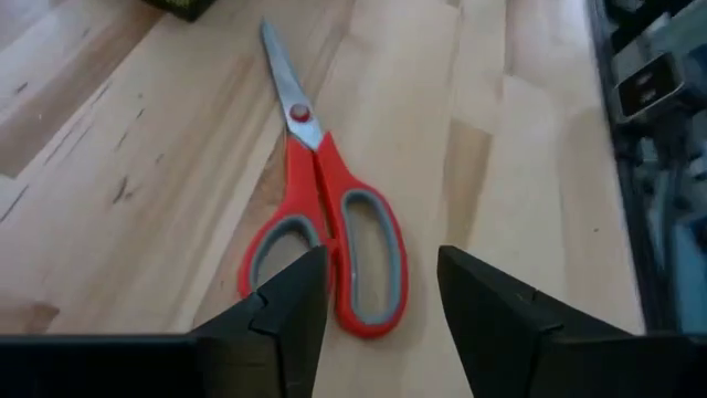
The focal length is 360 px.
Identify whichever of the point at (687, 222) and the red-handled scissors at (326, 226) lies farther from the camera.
point at (687, 222)
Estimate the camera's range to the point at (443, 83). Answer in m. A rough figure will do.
0.25
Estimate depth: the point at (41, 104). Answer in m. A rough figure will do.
0.16
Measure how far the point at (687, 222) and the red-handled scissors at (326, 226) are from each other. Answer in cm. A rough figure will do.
23
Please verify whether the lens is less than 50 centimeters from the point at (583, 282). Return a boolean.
True
